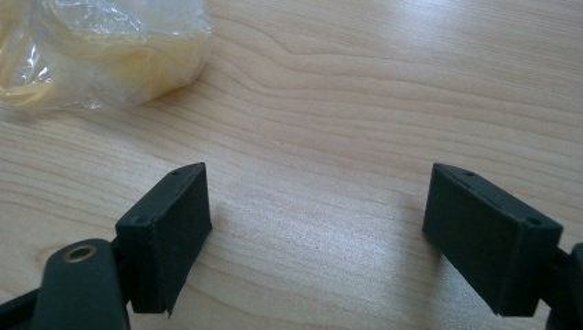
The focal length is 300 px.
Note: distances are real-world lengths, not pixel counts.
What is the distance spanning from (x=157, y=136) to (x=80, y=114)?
38mm

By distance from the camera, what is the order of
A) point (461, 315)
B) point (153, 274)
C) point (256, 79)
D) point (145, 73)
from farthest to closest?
point (256, 79) > point (145, 73) > point (461, 315) > point (153, 274)

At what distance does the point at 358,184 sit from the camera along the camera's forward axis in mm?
112

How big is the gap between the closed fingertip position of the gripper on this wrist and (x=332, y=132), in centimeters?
2.4

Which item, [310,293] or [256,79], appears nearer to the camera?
[310,293]

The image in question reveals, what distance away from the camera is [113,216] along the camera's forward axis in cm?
10.6

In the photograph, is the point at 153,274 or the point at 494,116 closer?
the point at 153,274

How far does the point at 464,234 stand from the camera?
0.075 meters

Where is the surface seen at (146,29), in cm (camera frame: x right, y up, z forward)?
(-5.4, 5.0, 11.0)

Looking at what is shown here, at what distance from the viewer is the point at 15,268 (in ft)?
0.320

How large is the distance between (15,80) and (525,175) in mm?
223

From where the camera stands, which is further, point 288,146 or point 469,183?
point 288,146

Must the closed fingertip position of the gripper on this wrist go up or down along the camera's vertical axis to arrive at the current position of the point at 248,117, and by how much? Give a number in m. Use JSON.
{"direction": "up", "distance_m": 0.027}

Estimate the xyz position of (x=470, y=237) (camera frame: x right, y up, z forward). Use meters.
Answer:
(0.044, -0.018, 0.072)

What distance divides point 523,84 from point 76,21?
0.186 meters

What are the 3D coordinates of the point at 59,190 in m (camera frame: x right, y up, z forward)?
(-0.087, -0.010, 0.111)

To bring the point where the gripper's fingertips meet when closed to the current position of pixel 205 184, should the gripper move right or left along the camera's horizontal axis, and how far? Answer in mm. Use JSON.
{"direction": "left", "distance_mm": 34}

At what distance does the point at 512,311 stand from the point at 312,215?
0.197 feet

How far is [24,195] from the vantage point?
110mm

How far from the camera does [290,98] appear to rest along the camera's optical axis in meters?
0.132

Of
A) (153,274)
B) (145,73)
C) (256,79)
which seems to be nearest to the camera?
(153,274)

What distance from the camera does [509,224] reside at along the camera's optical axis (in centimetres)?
6.2

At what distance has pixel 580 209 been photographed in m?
0.107

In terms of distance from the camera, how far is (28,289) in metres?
0.095

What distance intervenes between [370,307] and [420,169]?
54mm

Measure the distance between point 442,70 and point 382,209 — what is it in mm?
79

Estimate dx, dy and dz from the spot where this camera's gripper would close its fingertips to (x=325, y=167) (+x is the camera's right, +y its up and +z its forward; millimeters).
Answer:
(4, 6, 3)
